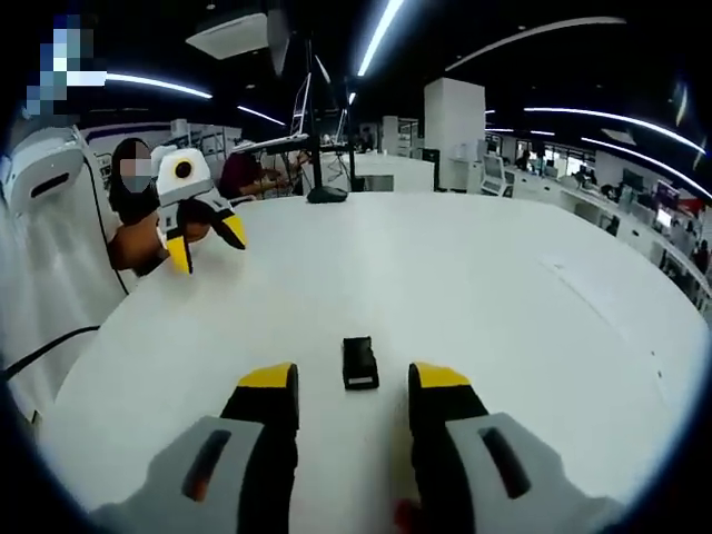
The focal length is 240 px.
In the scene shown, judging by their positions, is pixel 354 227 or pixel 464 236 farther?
pixel 354 227

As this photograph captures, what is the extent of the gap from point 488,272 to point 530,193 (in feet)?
8.948

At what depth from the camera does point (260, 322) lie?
0.184 metres

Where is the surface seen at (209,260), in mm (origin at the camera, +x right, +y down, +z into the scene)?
(-209, -6, 293)

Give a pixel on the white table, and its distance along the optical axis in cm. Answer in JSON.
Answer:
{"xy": [512, 289], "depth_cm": 20.9}

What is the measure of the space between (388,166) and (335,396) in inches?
82.67

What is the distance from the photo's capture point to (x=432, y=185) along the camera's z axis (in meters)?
1.998

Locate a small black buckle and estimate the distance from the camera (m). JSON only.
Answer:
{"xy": [358, 363], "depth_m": 0.139}

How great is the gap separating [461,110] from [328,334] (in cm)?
513.6

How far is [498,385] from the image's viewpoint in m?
0.117

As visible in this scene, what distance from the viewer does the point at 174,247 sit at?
192mm

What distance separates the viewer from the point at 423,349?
0.154 m

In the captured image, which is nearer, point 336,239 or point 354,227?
point 336,239

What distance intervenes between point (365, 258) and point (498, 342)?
0.177 metres

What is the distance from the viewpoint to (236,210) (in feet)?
1.816

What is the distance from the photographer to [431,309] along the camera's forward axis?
0.634 ft

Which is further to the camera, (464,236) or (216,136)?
(216,136)

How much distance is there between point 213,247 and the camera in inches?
13.20

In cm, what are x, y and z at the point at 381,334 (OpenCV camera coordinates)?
(2.0, 5.2, 17.1)
